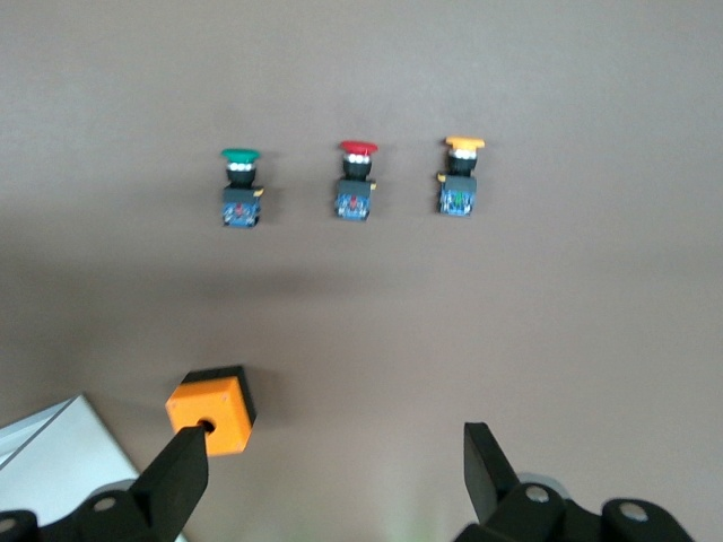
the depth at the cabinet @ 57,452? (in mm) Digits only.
478

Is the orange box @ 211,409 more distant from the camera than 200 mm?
Yes.

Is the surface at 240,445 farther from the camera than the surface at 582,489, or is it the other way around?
surface at 582,489

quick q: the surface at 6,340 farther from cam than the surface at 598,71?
Yes.

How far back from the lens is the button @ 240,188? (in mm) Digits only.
448

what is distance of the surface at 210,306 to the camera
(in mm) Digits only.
511

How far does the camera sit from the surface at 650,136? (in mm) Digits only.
454

